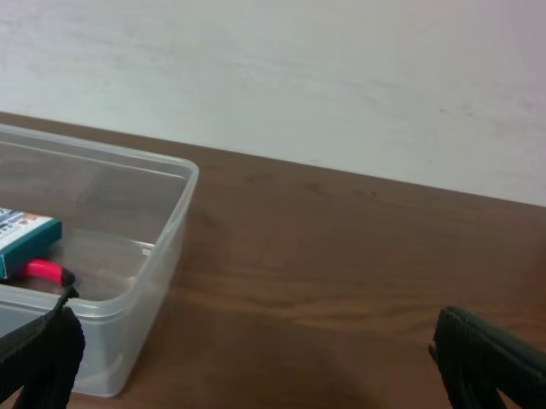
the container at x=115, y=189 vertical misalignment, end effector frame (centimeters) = down: 6.3
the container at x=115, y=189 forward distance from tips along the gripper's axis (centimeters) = 25.2
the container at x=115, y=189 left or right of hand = left
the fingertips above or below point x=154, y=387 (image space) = above
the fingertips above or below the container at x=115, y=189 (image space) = below
